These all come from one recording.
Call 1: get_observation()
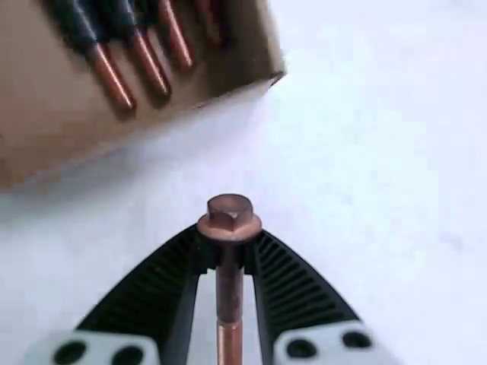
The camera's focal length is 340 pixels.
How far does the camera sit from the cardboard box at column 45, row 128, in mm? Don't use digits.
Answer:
One hundred seventy-nine millimetres.
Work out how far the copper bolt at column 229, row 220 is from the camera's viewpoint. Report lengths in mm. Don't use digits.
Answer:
One hundred fifteen millimetres.
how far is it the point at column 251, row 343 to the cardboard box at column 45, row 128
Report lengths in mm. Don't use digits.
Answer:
One hundred sixty-eight millimetres.
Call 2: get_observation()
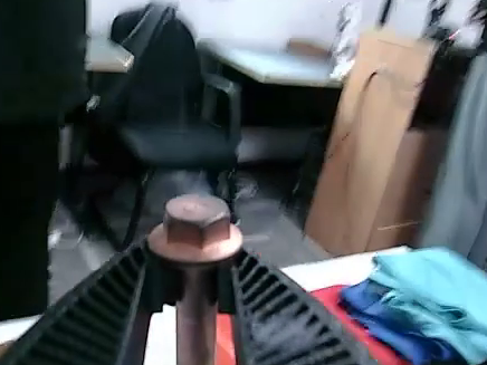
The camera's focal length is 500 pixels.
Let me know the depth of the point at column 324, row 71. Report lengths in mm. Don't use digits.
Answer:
One thousand nine hundred ninety-two millimetres.
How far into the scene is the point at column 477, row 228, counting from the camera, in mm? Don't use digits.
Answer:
One thousand five hundred two millimetres.
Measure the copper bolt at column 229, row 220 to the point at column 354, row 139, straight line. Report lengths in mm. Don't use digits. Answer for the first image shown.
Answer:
One hundred seven millimetres.
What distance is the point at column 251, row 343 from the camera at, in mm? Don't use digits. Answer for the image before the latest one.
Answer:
Two hundred nine millimetres.
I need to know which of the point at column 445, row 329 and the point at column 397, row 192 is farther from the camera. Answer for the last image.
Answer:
The point at column 397, row 192.
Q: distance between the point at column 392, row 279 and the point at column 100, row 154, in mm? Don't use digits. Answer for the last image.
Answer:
One thousand four hundred forty-seven millimetres.
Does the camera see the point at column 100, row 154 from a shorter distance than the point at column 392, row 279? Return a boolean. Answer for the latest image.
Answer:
False
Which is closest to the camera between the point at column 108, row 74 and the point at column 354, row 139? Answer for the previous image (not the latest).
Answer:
The point at column 108, row 74.
